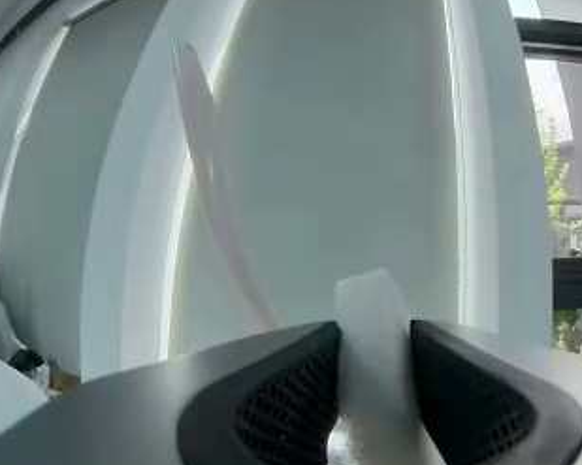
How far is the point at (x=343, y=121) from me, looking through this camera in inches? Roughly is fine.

29 inches

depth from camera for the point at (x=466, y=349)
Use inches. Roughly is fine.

3 inches

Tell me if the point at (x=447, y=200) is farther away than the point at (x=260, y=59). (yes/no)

No

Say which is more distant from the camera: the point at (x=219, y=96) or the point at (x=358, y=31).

The point at (x=219, y=96)

